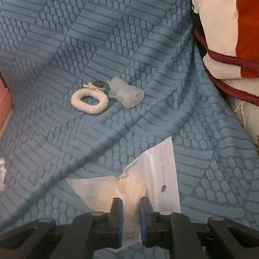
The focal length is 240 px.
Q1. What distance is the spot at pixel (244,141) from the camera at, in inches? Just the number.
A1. 9.8

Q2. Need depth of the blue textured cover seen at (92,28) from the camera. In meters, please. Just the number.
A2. 0.351

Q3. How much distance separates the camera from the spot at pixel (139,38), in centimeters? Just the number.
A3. 36.6

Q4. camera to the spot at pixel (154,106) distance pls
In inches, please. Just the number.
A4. 12.9

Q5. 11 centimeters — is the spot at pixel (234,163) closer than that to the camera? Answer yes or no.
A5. No

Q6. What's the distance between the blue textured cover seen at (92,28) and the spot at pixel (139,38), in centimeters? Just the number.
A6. 7.7

